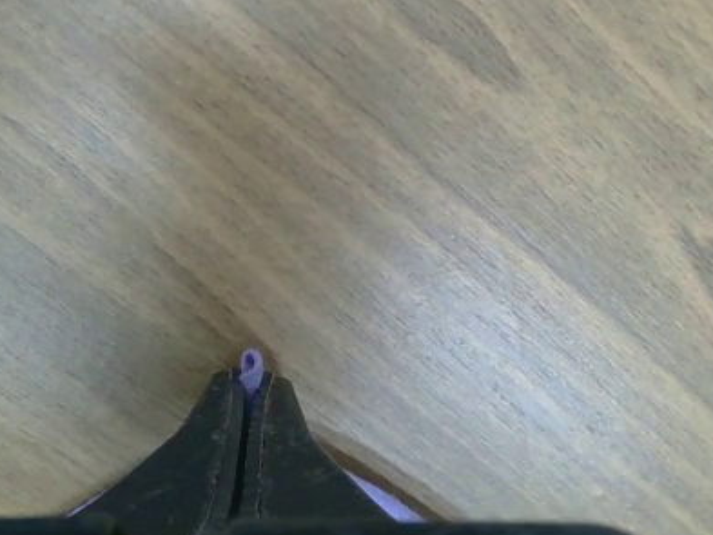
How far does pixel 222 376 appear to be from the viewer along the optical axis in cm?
13.9

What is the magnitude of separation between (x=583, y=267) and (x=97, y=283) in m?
0.102

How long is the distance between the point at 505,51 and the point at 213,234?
67 mm

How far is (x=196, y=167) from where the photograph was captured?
0.452 ft

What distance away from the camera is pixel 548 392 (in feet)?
0.531

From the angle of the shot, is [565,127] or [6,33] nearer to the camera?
[6,33]

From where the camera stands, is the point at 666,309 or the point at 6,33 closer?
the point at 6,33

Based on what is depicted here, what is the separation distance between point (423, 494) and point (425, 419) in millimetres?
19

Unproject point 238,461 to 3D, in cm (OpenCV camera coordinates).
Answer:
(-1.6, 2.7, 9.5)

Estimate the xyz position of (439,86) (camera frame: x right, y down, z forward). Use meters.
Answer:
(0.016, -0.035, 0.143)

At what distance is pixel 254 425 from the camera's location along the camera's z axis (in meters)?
0.111

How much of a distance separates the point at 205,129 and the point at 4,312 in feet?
0.181

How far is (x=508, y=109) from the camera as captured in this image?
146mm

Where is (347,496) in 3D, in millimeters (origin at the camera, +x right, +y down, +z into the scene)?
(-1, 27, 82)

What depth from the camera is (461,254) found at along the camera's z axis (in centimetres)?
15.1

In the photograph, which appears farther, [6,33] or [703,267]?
[703,267]

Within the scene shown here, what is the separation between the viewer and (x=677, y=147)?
0.506 feet

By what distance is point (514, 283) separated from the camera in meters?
0.155

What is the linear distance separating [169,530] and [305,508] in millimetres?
16

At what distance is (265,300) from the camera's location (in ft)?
0.479

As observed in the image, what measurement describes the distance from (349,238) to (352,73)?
0.105 feet
